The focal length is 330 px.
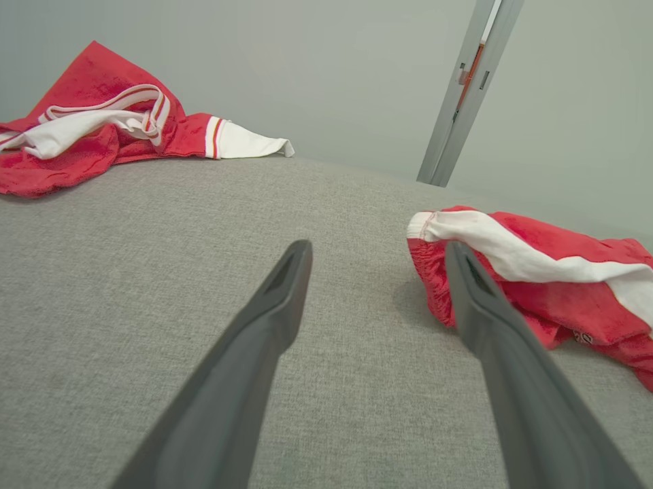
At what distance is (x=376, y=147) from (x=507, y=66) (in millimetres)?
301

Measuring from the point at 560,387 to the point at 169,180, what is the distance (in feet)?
1.14

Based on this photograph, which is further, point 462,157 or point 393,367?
point 462,157

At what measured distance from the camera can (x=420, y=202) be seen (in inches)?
15.07

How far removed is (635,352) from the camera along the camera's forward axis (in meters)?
0.21

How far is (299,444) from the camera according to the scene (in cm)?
16.8

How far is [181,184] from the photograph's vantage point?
33.1cm

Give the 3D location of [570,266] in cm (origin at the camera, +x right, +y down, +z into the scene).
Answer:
(14.8, 1.4, 18.4)

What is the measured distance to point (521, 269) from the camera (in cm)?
18.0

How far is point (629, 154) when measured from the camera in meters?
0.64

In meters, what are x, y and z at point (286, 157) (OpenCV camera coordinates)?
(-0.051, -0.118, 0.446)

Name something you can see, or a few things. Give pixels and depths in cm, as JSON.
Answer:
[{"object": "garment", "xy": [566, 292], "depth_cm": 20.5}]

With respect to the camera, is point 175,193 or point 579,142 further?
point 579,142

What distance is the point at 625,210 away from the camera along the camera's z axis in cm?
72.1

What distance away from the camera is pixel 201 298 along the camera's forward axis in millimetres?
225

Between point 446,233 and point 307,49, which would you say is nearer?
point 446,233

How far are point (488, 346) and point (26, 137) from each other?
40.5cm

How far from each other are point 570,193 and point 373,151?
48.4 cm
